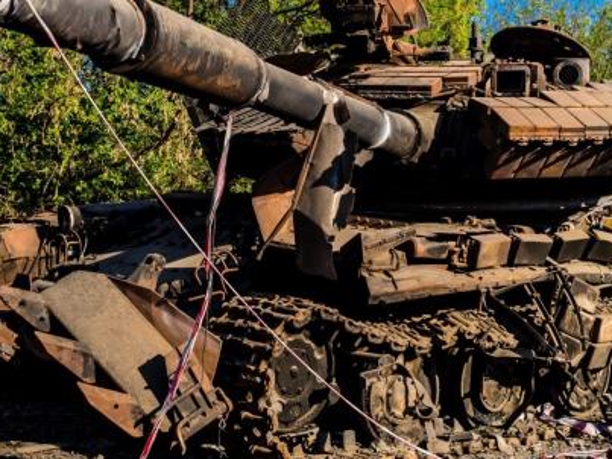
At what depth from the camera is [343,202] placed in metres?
6.80

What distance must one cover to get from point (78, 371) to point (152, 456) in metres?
1.50

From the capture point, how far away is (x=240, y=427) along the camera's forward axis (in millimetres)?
6349

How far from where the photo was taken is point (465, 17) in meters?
25.3

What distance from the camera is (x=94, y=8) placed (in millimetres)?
4184

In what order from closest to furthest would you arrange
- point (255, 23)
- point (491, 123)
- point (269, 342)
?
point (269, 342) → point (491, 123) → point (255, 23)

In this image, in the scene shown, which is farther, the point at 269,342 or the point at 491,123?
the point at 491,123

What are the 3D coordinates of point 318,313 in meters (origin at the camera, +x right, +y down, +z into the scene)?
(0.07, 0.53, 6.68)

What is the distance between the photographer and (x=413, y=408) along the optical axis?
7381 millimetres

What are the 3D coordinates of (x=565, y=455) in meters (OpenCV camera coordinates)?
(1.78, 1.54, 7.44)

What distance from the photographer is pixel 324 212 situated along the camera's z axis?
6457mm

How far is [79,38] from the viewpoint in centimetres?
420

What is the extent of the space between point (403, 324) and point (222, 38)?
112 inches

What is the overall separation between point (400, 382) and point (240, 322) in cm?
142

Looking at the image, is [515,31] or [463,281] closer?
[463,281]

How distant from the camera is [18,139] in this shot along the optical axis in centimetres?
1606

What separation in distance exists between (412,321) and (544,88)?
244 cm

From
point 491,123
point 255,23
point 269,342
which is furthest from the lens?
point 255,23

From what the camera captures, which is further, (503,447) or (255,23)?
(255,23)

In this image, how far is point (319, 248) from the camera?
647 cm

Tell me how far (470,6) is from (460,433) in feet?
64.4

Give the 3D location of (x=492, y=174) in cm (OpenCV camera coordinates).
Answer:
(135, -41, 767)

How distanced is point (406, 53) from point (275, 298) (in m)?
3.41
